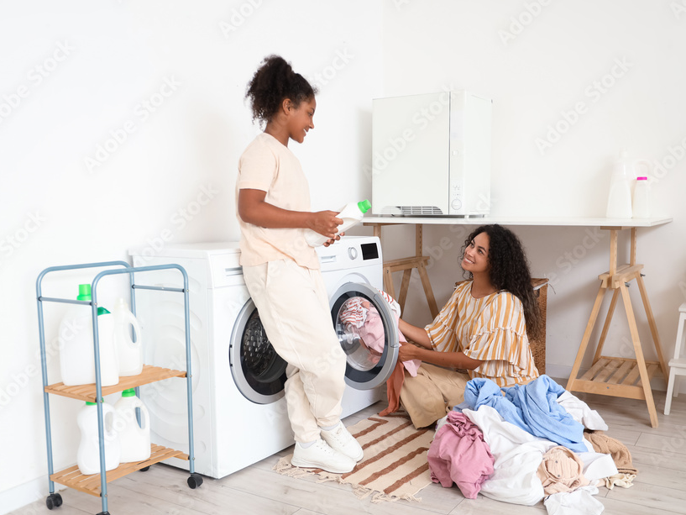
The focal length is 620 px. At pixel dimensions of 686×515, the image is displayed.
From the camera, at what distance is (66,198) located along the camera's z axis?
6.76ft

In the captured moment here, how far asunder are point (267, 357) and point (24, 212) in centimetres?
97

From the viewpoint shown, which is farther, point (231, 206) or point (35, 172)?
point (231, 206)

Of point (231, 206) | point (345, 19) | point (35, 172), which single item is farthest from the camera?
point (345, 19)

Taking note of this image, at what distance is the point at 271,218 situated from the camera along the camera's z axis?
201 centimetres

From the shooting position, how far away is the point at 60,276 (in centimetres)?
205

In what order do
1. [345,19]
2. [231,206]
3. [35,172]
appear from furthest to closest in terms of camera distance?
[345,19]
[231,206]
[35,172]

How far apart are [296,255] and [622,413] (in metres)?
1.70

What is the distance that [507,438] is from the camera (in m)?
2.03

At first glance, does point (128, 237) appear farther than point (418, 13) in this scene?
No

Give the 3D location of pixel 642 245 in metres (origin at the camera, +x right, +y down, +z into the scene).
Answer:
(1.51, -0.06, 3.09)

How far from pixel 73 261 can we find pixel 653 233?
2.64 meters

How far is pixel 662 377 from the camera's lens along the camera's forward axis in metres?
3.05

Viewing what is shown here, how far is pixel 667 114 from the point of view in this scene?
2.98 m

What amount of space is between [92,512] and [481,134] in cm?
242

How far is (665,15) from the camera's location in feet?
9.69

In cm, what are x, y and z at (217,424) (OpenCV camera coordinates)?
(-42, 56, 207)

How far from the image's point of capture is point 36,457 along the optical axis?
1988 mm

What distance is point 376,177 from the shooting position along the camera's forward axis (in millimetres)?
3257

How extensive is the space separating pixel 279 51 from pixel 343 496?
200cm

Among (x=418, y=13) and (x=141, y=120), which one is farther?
(x=418, y=13)

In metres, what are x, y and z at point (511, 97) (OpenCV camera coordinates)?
(0.92, -0.87, 3.36)

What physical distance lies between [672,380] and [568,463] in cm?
104
